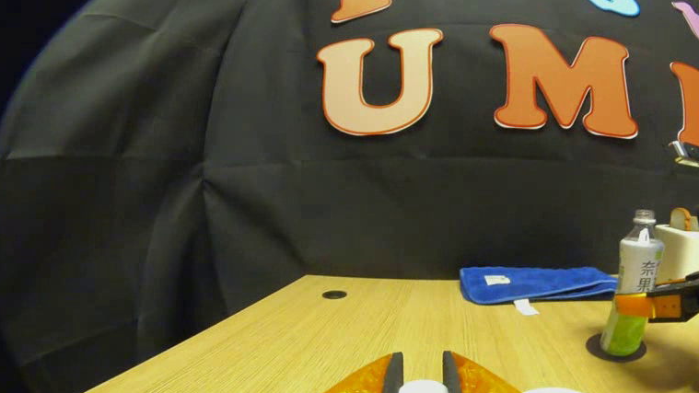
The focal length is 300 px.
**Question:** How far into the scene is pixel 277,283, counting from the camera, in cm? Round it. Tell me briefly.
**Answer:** Close to 78 centimetres.

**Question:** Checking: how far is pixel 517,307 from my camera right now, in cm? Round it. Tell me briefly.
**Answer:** That's 47 centimetres.

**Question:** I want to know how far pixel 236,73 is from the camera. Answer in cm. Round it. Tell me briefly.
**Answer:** Somewhere near 73 centimetres.

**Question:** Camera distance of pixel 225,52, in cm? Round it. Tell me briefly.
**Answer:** 73 centimetres or so.

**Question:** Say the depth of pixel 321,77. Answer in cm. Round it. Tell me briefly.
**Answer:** Roughly 70 centimetres from the viewpoint.

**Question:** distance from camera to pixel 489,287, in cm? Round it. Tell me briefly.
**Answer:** Roughly 55 centimetres from the viewpoint.

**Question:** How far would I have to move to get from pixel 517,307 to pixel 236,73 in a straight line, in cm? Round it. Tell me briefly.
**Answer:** My estimate is 96 centimetres.

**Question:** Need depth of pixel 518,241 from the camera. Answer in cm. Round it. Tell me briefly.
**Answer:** Pixel 518,241 sits about 60 centimetres away.

